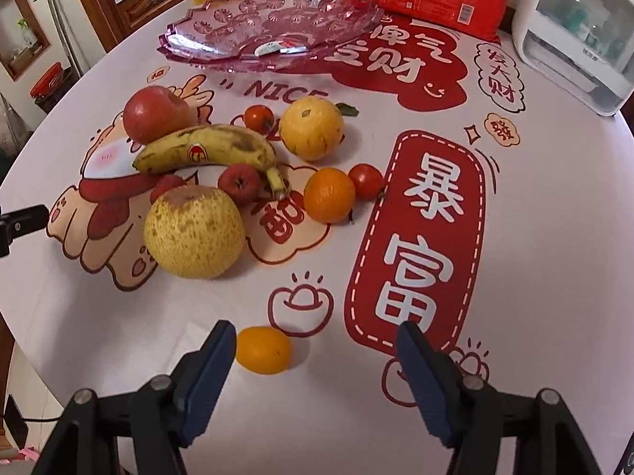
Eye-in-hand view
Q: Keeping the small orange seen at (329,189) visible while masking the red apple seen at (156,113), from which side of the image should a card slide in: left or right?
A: left
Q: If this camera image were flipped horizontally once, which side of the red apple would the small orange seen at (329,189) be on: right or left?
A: left
